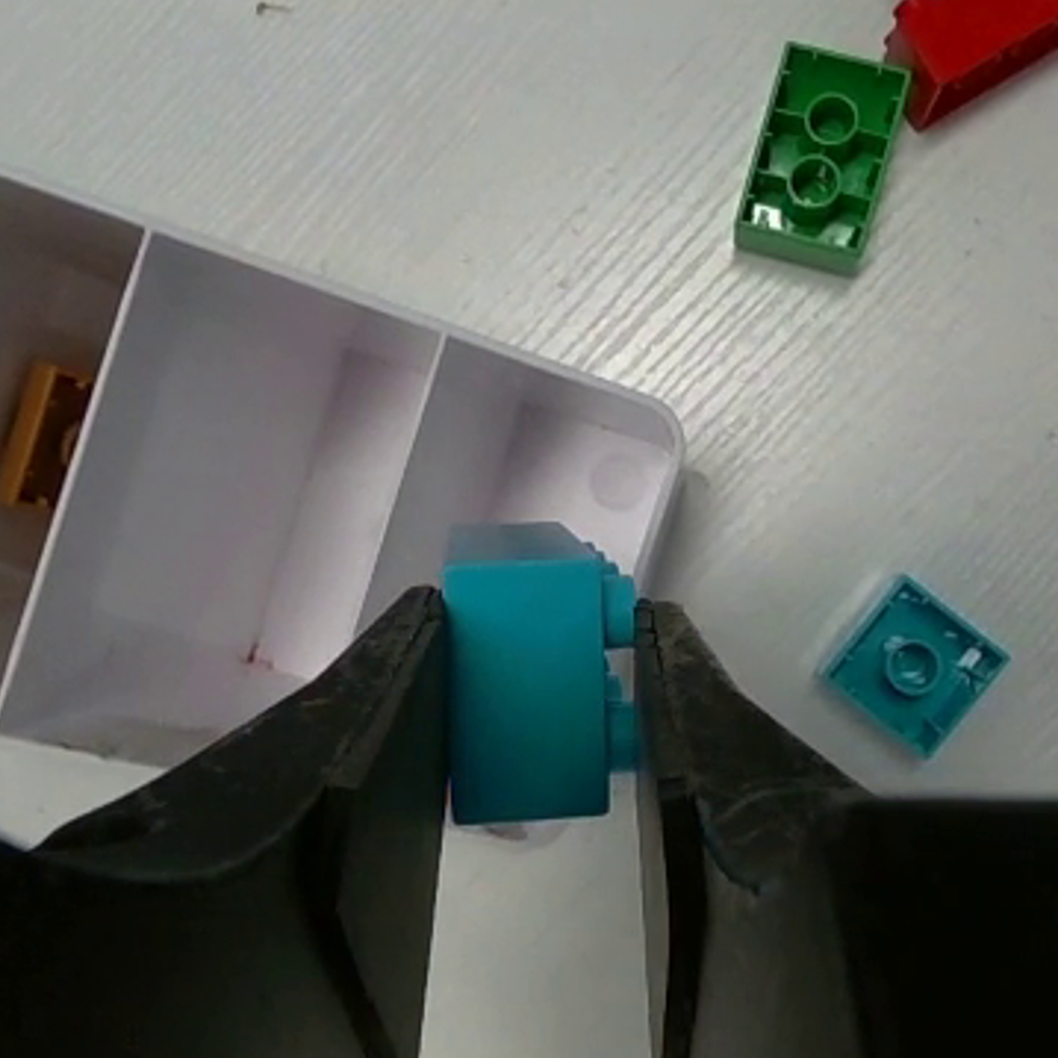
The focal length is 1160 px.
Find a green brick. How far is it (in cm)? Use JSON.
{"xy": [823, 151], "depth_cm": 28.5}
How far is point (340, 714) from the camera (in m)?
0.101
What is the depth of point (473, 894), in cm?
30.3
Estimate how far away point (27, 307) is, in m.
0.240
